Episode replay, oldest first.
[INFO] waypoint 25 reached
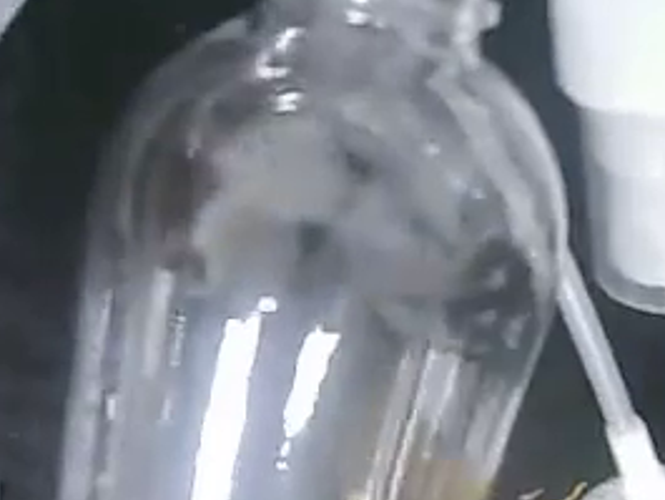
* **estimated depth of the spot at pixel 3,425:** 14.1 centimetres
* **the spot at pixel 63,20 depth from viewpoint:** 12.6 centimetres
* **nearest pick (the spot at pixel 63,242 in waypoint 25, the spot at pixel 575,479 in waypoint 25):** the spot at pixel 63,242 in waypoint 25
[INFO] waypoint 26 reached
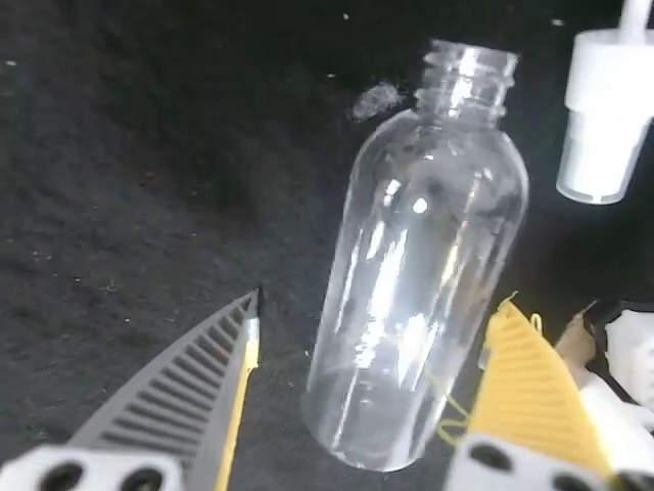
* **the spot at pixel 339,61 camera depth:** 12.8 centimetres
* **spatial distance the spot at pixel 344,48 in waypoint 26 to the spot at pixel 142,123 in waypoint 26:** 6.0 centimetres
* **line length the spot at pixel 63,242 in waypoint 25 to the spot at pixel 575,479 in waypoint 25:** 7.7 centimetres
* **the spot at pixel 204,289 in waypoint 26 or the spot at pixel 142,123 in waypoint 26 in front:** the spot at pixel 142,123 in waypoint 26
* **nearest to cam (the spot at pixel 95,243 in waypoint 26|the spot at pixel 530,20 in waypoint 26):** the spot at pixel 530,20 in waypoint 26
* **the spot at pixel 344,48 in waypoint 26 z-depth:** 12.7 centimetres
